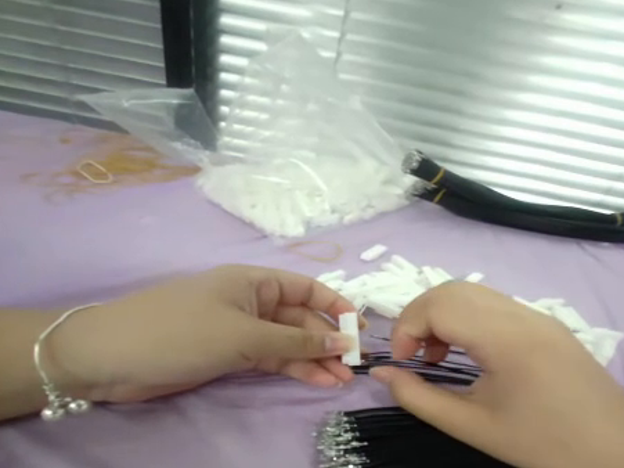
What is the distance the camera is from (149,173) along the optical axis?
0.483 meters

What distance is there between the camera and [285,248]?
35.5 cm

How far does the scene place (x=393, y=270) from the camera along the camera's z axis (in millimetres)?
332

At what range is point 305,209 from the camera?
1.343 ft

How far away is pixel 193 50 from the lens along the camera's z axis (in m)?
0.580

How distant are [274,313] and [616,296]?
12.14 inches

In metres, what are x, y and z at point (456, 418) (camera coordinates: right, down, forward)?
(0.057, 0.093, 0.148)

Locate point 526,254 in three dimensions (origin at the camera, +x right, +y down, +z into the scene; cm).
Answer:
(20.9, 2.6, 42.6)

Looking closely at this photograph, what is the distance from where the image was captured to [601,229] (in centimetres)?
50.6

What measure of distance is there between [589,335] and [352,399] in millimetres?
182

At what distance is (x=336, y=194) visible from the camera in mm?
452

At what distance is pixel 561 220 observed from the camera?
1.666ft

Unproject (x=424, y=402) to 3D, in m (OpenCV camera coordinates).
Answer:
(0.046, 0.089, 0.159)

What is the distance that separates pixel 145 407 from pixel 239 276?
85mm

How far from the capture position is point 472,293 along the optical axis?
169 millimetres
